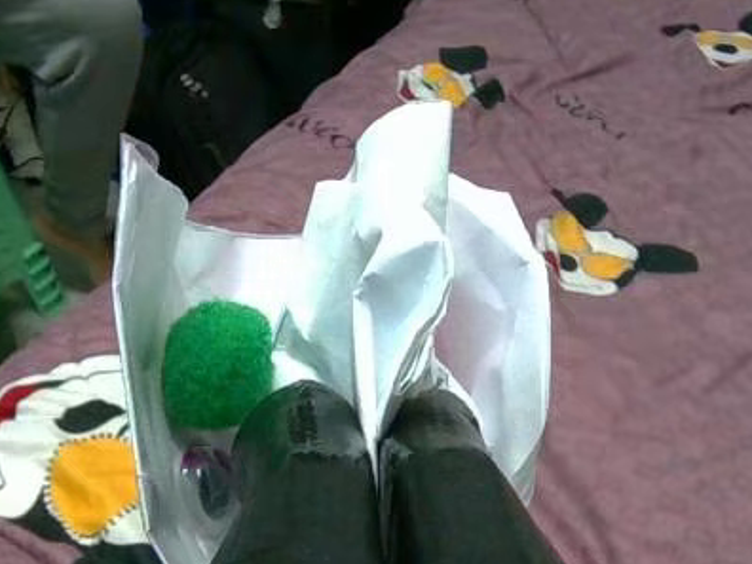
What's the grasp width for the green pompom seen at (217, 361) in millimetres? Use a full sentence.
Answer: The span of the green pompom seen at (217, 361) from edge to edge is 15 mm.
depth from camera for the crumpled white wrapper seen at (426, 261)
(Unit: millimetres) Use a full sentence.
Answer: Measured from the camera, the crumpled white wrapper seen at (426, 261) is 86 mm away.
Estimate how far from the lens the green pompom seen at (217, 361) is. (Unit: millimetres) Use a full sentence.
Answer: The distance between the lens and the green pompom seen at (217, 361) is 105 mm.
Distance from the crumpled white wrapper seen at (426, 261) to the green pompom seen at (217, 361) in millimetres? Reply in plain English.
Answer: Straight-line distance, the green pompom seen at (217, 361) to the crumpled white wrapper seen at (426, 261): 33 mm.
